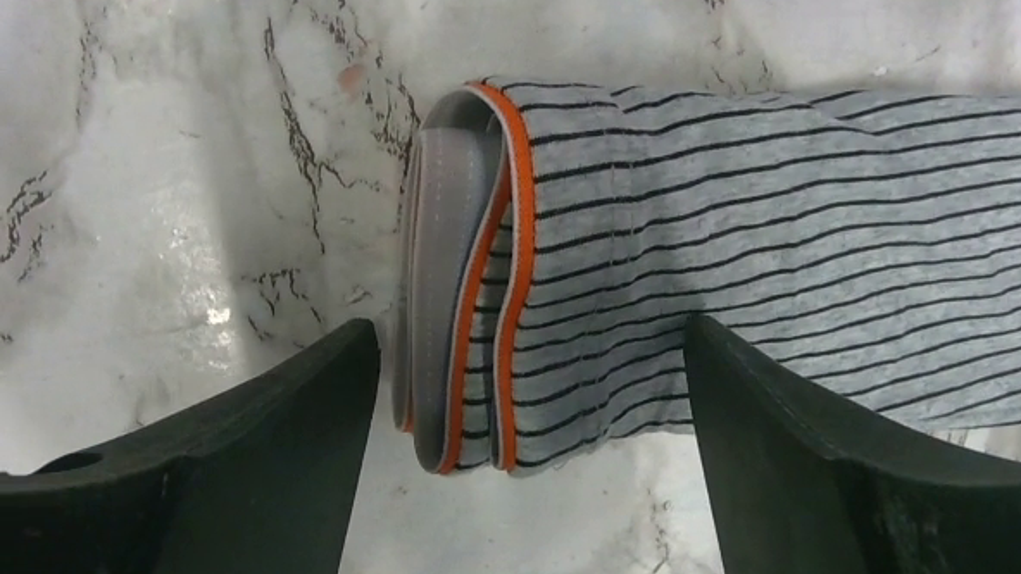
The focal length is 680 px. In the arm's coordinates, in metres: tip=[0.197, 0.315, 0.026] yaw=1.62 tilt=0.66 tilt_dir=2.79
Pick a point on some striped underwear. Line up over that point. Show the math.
Striped underwear: pixel (902, 243)
Where the gripper would land: (528, 332)
Gap right in the picture ≈ 0.093 m
Gap up in the picture ≈ 0.013 m
Picture right, in the arm's axes = (cos(yaw), sin(yaw)) = (cos(1.62), sin(1.62)) = (-0.049, 0.999)
Picture up, in the arm's axes = (-sin(yaw), cos(yaw)) = (-0.999, -0.049)
Move = gap right × picture right + gap up × picture up = 0.093 × (-0.049, 0.999) + 0.013 × (-0.999, -0.049) = (-0.018, 0.092) m
New position = tip + move = (0.197, 0.315) + (-0.018, 0.092) = (0.179, 0.407) m
Distance to move = √((-0.018)² + 0.092²) = 0.094 m
Lined up already (within 0.02 m)? 0.094 ≥ 0.02, so no
